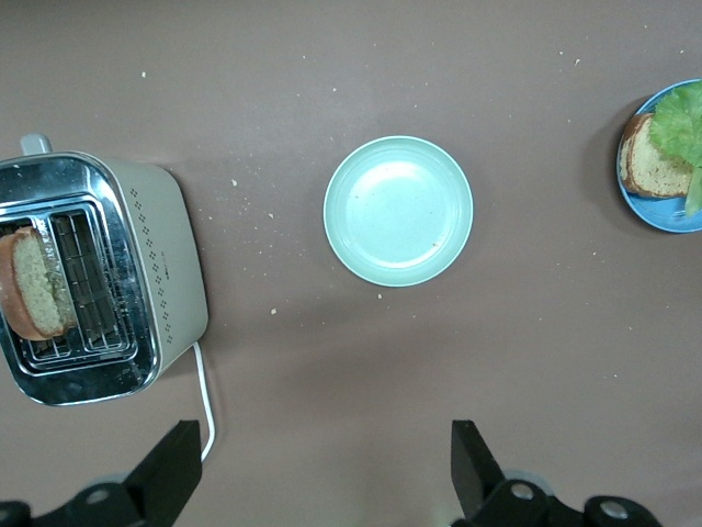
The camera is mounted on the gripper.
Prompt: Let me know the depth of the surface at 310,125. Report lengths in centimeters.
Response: Approx. 56.8 centimeters

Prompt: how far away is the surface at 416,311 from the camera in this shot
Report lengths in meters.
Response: Approx. 0.612 meters

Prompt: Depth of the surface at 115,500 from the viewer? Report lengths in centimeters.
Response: Approx. 10.2 centimeters

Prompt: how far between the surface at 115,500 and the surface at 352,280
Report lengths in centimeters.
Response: Approx. 50.5 centimeters

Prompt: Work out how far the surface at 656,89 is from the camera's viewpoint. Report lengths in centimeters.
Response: Approx. 57.2 centimeters

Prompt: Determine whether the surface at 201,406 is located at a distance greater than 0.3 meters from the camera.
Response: Yes

